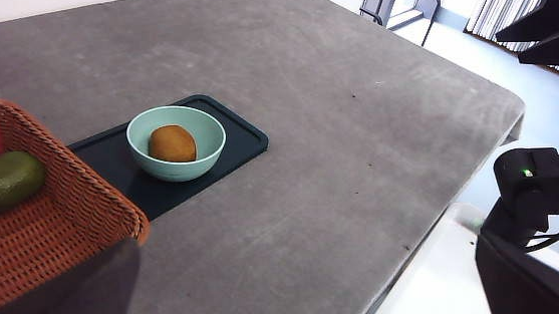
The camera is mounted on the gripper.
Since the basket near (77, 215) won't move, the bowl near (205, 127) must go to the left in the image to meet it.
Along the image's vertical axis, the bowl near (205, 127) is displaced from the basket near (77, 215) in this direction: up.
